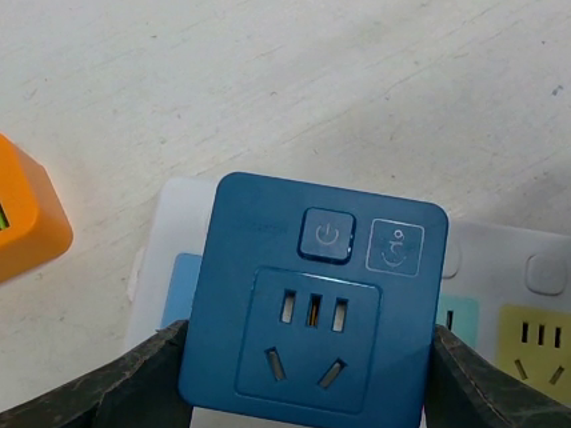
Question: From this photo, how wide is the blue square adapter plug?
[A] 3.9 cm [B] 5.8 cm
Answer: [B] 5.8 cm

